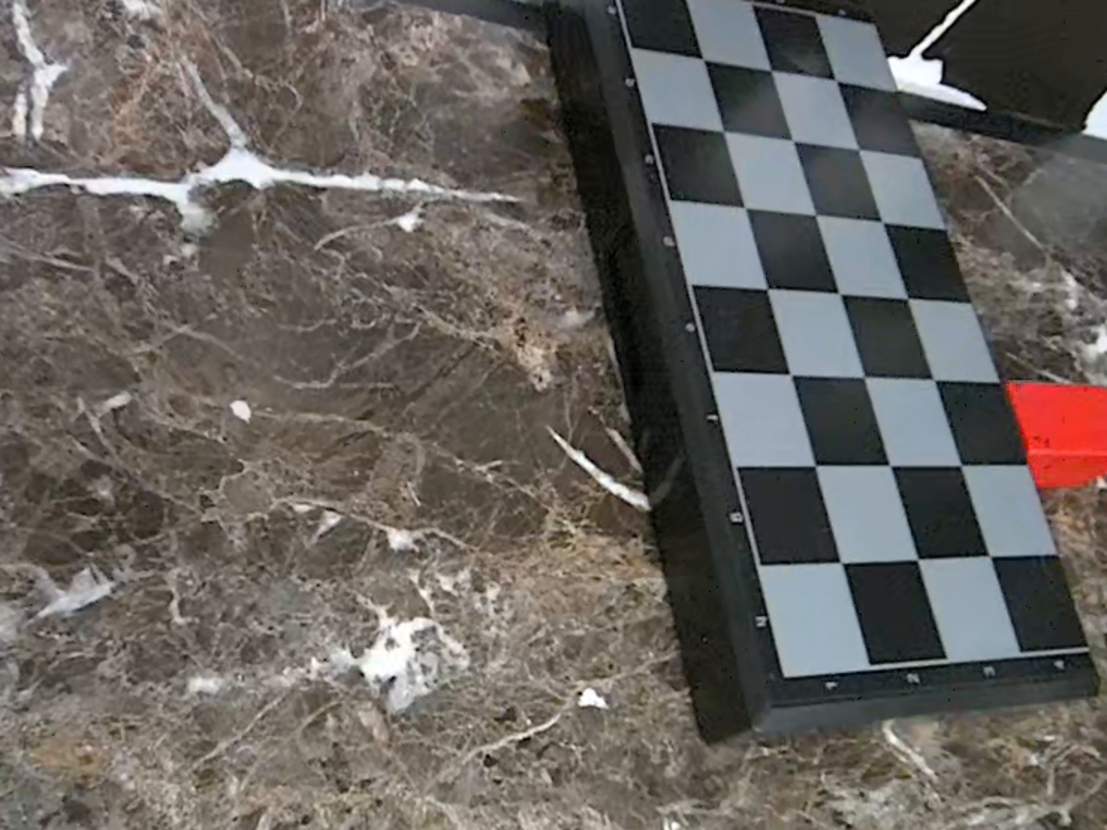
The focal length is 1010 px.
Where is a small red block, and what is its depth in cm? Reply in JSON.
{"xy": [1076, 419], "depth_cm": 38.2}
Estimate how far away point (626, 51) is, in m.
0.372
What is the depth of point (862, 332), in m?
0.360
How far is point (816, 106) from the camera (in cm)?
39.5
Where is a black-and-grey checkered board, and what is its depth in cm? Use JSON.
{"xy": [905, 557], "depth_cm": 33.1}
